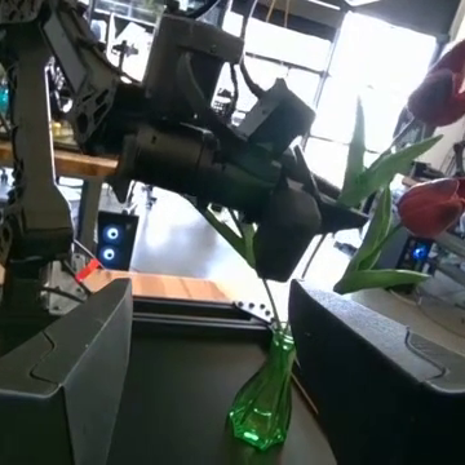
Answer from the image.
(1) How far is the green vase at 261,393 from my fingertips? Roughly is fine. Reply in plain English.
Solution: 38 cm away.
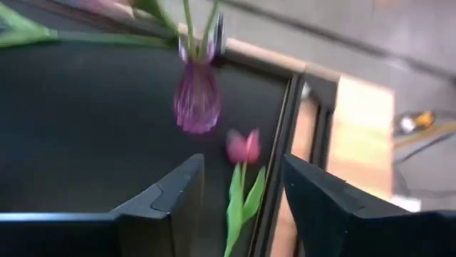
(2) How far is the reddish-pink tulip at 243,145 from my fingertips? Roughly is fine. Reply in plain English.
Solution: 21 cm away.
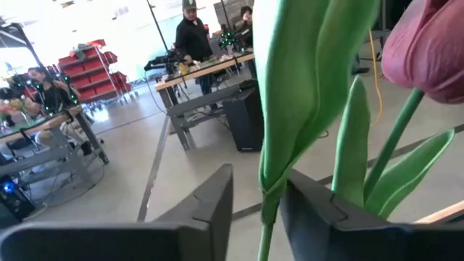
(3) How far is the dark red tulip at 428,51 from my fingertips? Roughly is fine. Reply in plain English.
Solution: 8 cm away.
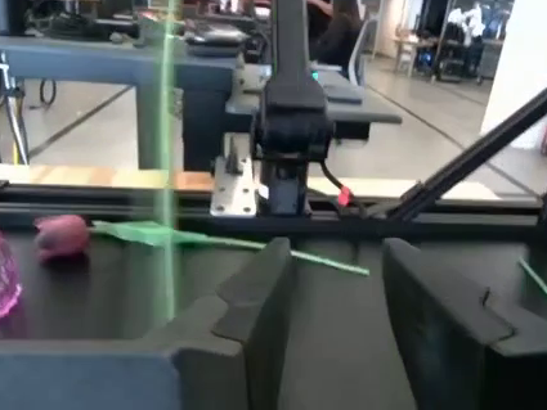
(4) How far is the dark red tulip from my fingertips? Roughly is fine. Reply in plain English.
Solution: 35 cm away.
